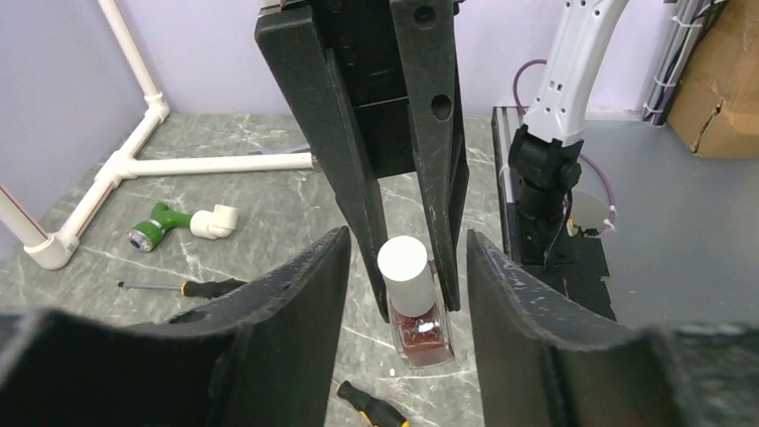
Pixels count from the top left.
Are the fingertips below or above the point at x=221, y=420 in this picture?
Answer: above
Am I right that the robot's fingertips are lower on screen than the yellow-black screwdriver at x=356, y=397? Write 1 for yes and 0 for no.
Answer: 0
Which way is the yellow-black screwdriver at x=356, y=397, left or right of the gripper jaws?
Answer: left
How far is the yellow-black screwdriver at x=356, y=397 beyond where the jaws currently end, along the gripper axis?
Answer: 3.1 cm
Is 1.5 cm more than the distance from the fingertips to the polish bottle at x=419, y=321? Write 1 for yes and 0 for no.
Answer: 0
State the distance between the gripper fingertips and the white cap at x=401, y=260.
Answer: 1.6 cm
